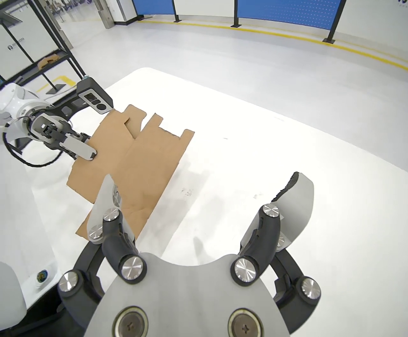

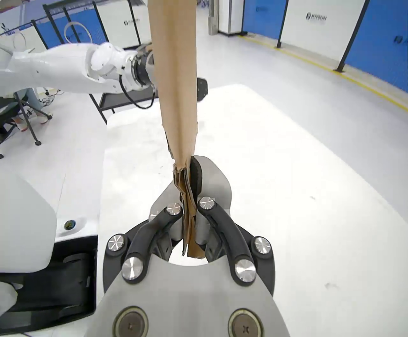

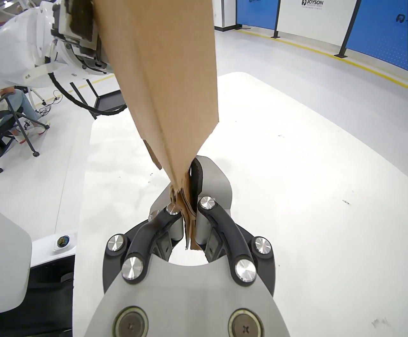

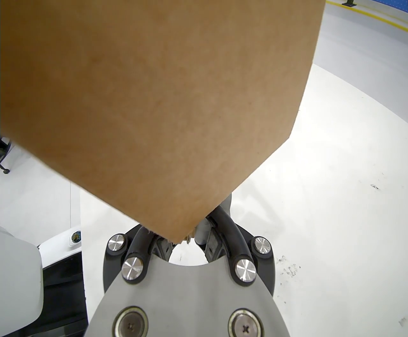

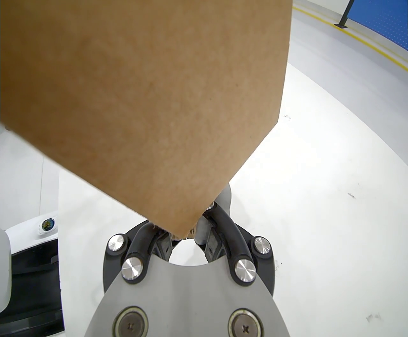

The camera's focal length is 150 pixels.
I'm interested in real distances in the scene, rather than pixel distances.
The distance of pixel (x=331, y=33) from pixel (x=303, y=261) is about 2.9 m.
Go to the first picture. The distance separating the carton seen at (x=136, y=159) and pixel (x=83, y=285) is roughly 0.2 m.
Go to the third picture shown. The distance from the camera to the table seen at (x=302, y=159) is 0.3 m.
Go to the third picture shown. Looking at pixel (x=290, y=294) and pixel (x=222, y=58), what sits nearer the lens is pixel (x=290, y=294).
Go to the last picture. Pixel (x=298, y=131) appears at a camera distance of 0.3 m.
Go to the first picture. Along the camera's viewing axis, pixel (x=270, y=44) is 1.9 m out.
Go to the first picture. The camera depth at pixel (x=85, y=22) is 3.7 m.
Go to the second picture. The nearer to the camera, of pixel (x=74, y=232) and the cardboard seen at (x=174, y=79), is the cardboard seen at (x=174, y=79).
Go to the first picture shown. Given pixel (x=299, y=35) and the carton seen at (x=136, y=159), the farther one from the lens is pixel (x=299, y=35).
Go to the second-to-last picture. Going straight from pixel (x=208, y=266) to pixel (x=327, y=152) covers 0.3 m.
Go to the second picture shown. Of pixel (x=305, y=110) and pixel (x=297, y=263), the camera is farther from pixel (x=305, y=110).
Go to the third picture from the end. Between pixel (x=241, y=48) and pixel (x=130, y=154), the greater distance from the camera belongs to pixel (x=241, y=48).
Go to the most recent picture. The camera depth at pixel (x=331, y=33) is 1.7 m.
